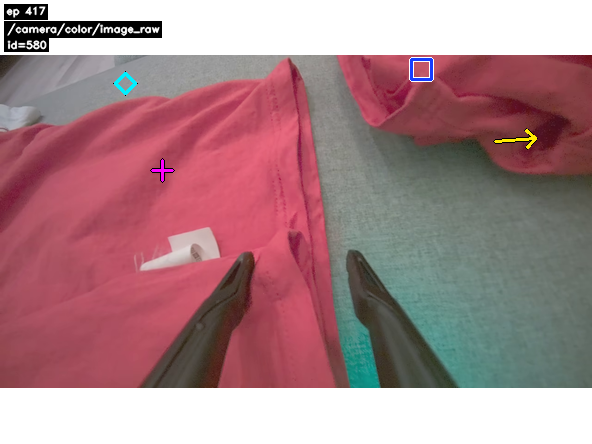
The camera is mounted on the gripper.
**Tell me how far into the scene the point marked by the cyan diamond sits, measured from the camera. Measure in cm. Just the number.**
21.6

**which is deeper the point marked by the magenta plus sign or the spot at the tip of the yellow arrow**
point marked by the magenta plus sign

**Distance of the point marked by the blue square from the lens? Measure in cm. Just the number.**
9.1

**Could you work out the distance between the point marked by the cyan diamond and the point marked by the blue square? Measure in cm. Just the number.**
26.7

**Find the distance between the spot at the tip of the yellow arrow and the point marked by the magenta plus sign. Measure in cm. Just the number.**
20.0

